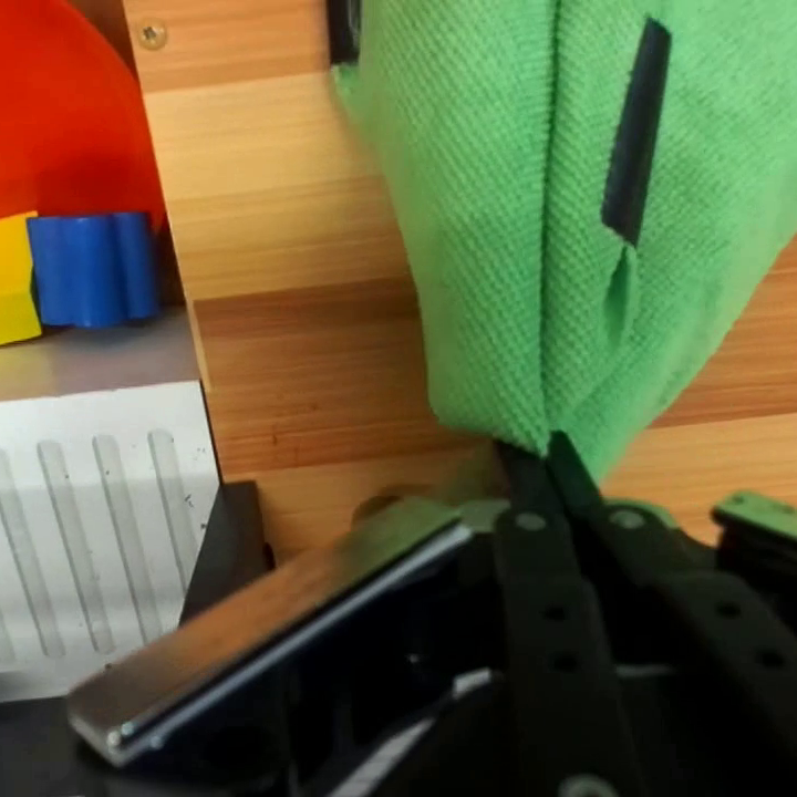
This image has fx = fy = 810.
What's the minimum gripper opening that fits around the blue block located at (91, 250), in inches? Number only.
1.7
